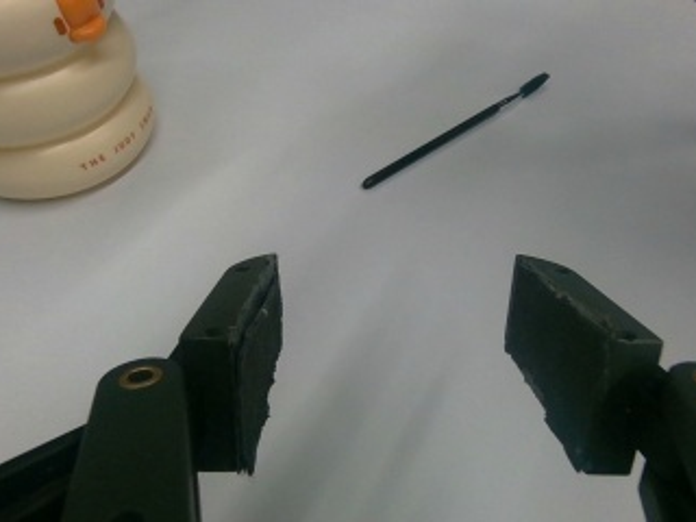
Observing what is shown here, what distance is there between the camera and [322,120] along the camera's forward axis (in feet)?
0.948

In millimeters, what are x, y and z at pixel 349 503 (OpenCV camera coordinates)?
(0, 87, 169)

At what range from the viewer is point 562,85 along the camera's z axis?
0.331 metres

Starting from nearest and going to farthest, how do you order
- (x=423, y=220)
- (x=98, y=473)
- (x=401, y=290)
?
(x=98, y=473)
(x=401, y=290)
(x=423, y=220)

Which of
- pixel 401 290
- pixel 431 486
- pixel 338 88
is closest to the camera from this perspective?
pixel 431 486

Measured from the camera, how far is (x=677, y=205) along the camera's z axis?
27.2cm

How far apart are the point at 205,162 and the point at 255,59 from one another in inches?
4.00

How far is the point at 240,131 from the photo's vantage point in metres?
0.277

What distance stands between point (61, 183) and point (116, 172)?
2.7 cm

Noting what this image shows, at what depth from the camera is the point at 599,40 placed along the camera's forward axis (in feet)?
1.217

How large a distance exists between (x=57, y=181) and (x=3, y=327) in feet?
0.231

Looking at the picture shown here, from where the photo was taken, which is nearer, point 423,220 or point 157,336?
point 157,336

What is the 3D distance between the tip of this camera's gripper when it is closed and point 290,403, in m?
0.096

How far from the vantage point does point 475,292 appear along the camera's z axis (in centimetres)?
22.6

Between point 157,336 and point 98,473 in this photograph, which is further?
point 157,336

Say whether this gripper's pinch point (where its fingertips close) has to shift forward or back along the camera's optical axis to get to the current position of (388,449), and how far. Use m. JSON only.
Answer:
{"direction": "forward", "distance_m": 0.068}

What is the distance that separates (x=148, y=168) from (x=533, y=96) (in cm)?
25.2

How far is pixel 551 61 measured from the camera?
0.348 m

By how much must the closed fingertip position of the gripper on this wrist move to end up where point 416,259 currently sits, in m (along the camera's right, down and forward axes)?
(0.023, -0.008, 0.120)

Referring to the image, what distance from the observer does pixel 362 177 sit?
0.263 meters

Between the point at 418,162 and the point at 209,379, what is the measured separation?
226mm

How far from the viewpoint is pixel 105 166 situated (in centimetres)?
23.2

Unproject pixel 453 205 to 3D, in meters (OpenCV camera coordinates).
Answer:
(0.058, -0.030, 0.257)

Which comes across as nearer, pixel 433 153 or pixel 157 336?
pixel 157 336

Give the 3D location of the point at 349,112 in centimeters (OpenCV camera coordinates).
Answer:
(0.1, -9.3, 29.5)

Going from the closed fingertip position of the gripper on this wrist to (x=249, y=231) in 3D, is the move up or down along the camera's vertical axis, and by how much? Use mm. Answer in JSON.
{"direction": "up", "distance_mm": 22}

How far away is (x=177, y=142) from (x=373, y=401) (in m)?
0.181
